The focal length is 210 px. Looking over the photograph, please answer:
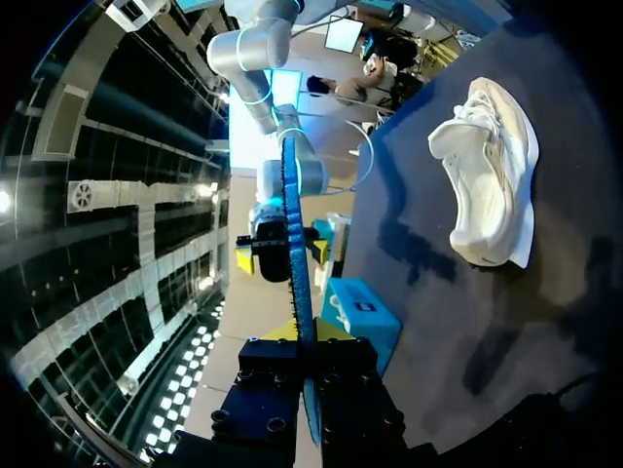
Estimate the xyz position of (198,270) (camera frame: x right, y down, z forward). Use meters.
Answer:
(-3.848, 1.092, 6.310)

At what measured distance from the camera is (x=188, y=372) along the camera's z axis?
13.544 ft

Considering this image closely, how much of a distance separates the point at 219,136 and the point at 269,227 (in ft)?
23.08

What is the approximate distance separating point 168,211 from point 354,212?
5.48m

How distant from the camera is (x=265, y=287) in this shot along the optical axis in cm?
280.9

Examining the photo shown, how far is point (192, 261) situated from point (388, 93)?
6741mm

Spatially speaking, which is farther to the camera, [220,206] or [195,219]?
[220,206]

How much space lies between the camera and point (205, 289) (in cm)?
687.1

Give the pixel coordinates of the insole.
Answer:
(295, 245)

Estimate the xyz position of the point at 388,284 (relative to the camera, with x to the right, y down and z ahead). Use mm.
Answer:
(232, 133, 564)

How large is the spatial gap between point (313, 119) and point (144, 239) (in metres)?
4.66

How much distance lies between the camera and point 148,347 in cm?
371.8

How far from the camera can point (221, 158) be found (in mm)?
6314

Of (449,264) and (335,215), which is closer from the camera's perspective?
(449,264)

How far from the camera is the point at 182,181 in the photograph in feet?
16.30

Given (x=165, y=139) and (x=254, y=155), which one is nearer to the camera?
(x=254, y=155)

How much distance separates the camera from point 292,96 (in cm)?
150.6

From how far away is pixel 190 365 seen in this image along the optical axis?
14.405 ft
